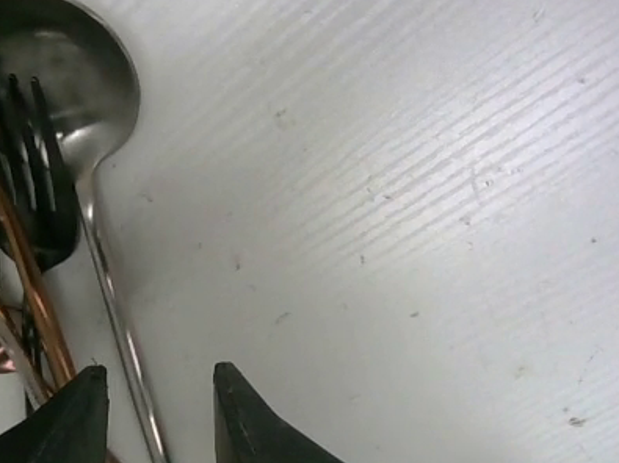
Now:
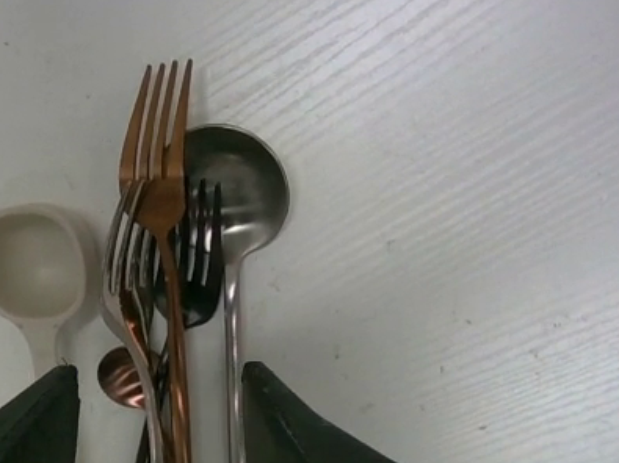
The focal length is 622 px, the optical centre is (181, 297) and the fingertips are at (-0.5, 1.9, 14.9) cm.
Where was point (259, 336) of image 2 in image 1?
[139, 260]
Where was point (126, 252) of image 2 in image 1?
out of view
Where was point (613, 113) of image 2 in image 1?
out of view
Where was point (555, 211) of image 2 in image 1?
[480, 39]
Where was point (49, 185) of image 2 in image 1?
out of view
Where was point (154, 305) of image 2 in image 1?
out of view
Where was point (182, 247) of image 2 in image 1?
[13, 169]
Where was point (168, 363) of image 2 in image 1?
[32, 316]
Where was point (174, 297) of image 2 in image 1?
[19, 237]
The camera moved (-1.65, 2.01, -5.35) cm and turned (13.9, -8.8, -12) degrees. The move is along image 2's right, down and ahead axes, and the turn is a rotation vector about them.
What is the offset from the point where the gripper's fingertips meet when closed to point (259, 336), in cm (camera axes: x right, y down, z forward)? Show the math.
In image 1: (139, 260)
Lens distortion: small
With the camera's turn undone = (139, 260) rotated by (-13.9, 8.8, 12) degrees = (227, 414)
Disparity in y = 414 − 336 = 78 px
Pixels from centre = 414 − 297 = 117 px
Depth = (focal length × move down − pixels from centre × move ahead) ÷ disparity = (622 × 2.01 − 117 × (-5.35)) ÷ 78 = (1250.22 − (-625.95)) ÷ 78 = 1876.17 ÷ 78 = 24.1 cm
Right of the camera = (x − centre x) × depth ÷ focal length = (259 − 181) × 24.1 ÷ 622 = 3.0 cm
Down from the camera = (y − centre y) × depth ÷ focal length = (336 − 297) × 24.1 ÷ 622 = 1.5 cm
Offset = (right, down, depth) − fingertips = (3.0, 1.5, 24.1) − (-0.5, 1.9, 14.9) = (3.5, -0.4, 9.2) cm
Is that point where the fingertips would close? no
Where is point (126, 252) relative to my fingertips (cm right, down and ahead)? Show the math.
In image 1: out of view, so can't triangulate
Depth ≈ 23.1 cm
Right of the camera = (x − centre x) × depth ÷ focal length = (126 − 181) × 23.1 ÷ 622 = -2.0 cm
Down from the camera = (y − centre y) × depth ÷ focal length = (252 − 297) × 23.1 ÷ 622 = -1.7 cm
Offset = (right, down, depth) − fingertips = (-2.0, -1.7, 23.1) − (-0.5, 1.9, 14.9) = (-1.5, -3.6, 8.2) cm
Is that point where the fingertips would close? no
